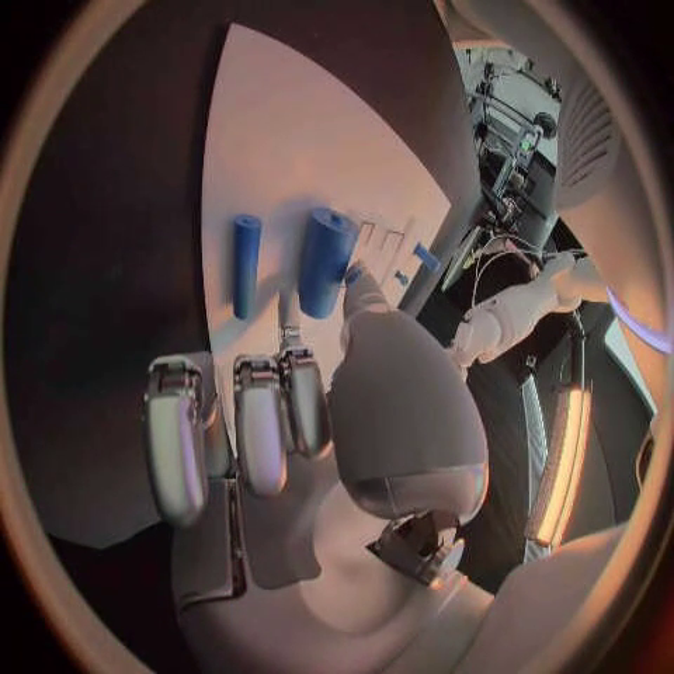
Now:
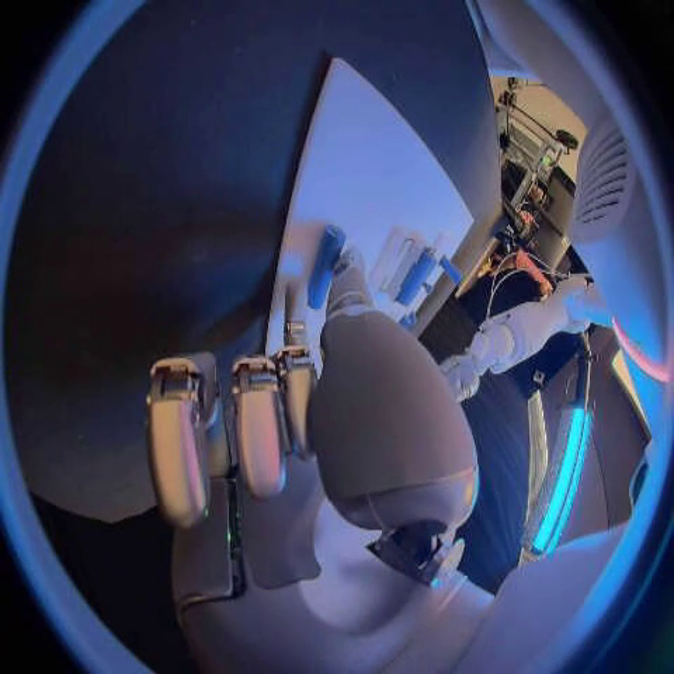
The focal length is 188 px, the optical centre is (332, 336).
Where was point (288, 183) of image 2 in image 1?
[196, 169]
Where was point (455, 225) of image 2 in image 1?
[430, 210]
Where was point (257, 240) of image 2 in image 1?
[171, 241]
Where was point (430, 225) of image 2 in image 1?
[398, 207]
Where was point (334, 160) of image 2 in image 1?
[252, 133]
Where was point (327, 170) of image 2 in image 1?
[244, 146]
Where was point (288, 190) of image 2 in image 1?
[197, 177]
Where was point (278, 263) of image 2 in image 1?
[202, 264]
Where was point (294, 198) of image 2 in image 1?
[206, 186]
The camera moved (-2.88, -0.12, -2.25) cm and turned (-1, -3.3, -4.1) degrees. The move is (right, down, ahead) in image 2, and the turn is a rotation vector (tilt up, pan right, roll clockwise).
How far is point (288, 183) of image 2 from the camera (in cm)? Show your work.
In image 1: (196, 169)
Lens distortion: too large to triangulate
Depth ~ 8.0 cm
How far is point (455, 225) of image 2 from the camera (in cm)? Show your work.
In image 1: (430, 210)
Lens distortion: too large to triangulate
Depth ~ 24.5 cm
